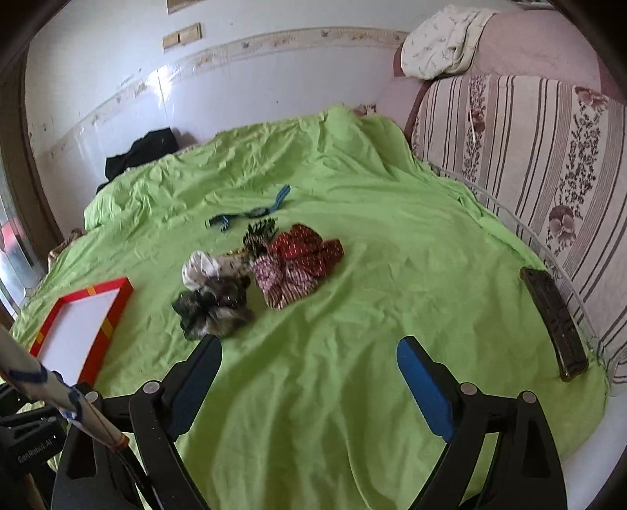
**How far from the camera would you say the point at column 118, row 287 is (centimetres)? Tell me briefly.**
33.5 centimeters.

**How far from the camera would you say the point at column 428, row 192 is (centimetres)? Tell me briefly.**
43.8 centimeters.

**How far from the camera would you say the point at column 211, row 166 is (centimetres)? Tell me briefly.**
56.9 centimeters.

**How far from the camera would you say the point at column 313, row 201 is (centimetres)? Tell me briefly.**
51.4 centimeters.

